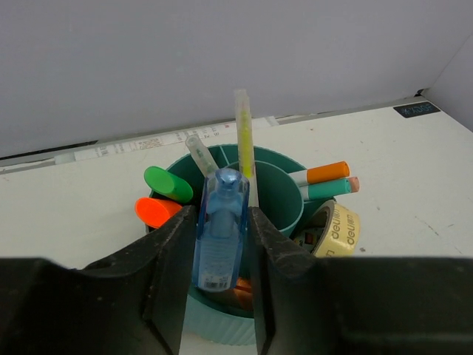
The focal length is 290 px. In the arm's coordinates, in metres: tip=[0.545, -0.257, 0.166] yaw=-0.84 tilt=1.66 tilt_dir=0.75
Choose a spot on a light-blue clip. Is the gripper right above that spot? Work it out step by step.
Light-blue clip: at (220, 222)
Where the gripper would land: (220, 212)
Gap right in the picture ≈ -0.001 m
Gap up in the picture ≈ -0.013 m
Picture right, in the arm's axes = (cos(yaw), sin(yaw)) = (cos(-0.84), sin(-0.84)) = (0.667, -0.745)
Picture up, in the arm's axes = (-sin(yaw), cos(yaw)) = (0.745, 0.667)
Move = gap right * picture right + gap up * picture up = -0.001 * (0.667, -0.745) + (-0.013) * (0.745, 0.667) = (-0.010, -0.008) m
Target = tip + move = (0.545, -0.257) + (-0.010, -0.008) = (0.535, -0.265) m
Distance to move = sqrt((-0.010)^2 + (-0.008)^2) = 0.013 m
Lined up (within 0.02 m)? 0.013 < 0.02, so yes
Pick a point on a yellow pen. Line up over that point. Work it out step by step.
Yellow pen: at (243, 133)
Where the gripper would land: (220, 212)
Gap right in the picture ≈ 0.011 m
Gap up in the picture ≈ 0.057 m
Picture right, in the arm's axes = (cos(yaw), sin(yaw)) = (cos(-0.84), sin(-0.84)) = (0.667, -0.745)
Picture up, in the arm's axes = (-sin(yaw), cos(yaw)) = (0.745, 0.667)
Move = gap right * picture right + gap up * picture up = 0.011 * (0.667, -0.745) + 0.057 * (0.745, 0.667) = (0.050, 0.030) m
Target = tip + move = (0.545, -0.257) + (0.050, 0.030) = (0.595, -0.227) m
Distance to move = sqrt(0.050^2 + 0.030^2) = 0.058 m
Lined up before moving (within 0.02 m)? 0.058 >= 0.02, so no
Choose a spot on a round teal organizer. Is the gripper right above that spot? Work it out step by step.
Round teal organizer: at (222, 328)
Where the gripper would land: (220, 212)
Gap right in the picture ≈ 0.014 m
Gap up in the picture ≈ -0.031 m
Picture right, in the arm's axes = (cos(yaw), sin(yaw)) = (cos(-0.84), sin(-0.84)) = (0.667, -0.745)
Picture up, in the arm's axes = (-sin(yaw), cos(yaw)) = (0.745, 0.667)
Move = gap right * picture right + gap up * picture up = 0.014 * (0.667, -0.745) + (-0.031) * (0.745, 0.667) = (-0.014, -0.031) m
Target = tip + move = (0.545, -0.257) + (-0.014, -0.031) = (0.531, -0.288) m
Distance to move = sqrt((-0.014)^2 + (-0.031)^2) = 0.034 m
Lined up (within 0.02 m)? 0.034 >= 0.02, so no
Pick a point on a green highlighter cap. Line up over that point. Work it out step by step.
Green highlighter cap: at (168, 184)
Where the gripper would land: (220, 212)
Gap right in the picture ≈ -0.033 m
Gap up in the picture ≈ 0.039 m
Picture right, in the arm's axes = (cos(yaw), sin(yaw)) = (cos(-0.84), sin(-0.84)) = (0.667, -0.745)
Picture up, in the arm's axes = (-sin(yaw), cos(yaw)) = (0.745, 0.667)
Move = gap right * picture right + gap up * picture up = -0.033 * (0.667, -0.745) + 0.039 * (0.745, 0.667) = (0.007, 0.051) m
Target = tip + move = (0.545, -0.257) + (0.007, 0.051) = (0.552, -0.206) m
Distance to move = sqrt(0.007^2 + 0.051^2) = 0.051 m
Lined up before moving (within 0.02 m)? 0.051 >= 0.02, so no
